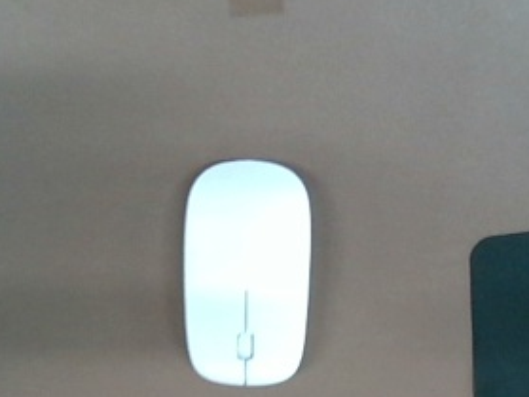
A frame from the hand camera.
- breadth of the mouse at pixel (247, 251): 6.0 centimeters
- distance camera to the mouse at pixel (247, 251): 34.7 centimeters
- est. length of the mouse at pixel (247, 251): 11.2 centimeters
